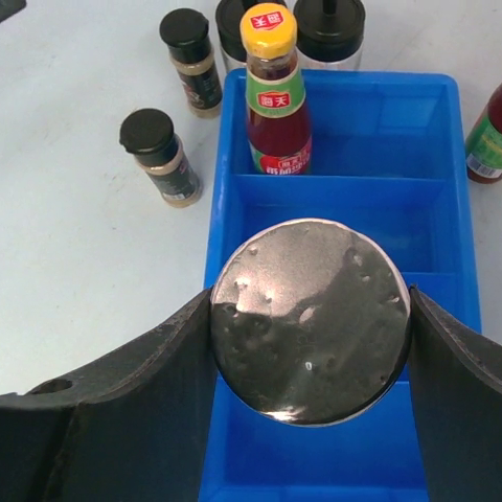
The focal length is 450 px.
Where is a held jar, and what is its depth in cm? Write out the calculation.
Pixel: (311, 319)
Edges: (310, 219), (310, 424)
Size in pixels = 424 - 219 = 205 px
True size ≈ 5.6 cm
Distance from the camera = focal length * true size / size in pixels = 450 * 5.6 / 205 = 12.3 cm
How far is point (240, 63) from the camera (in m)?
0.390
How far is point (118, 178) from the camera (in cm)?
44.4
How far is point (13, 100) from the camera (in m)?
0.471
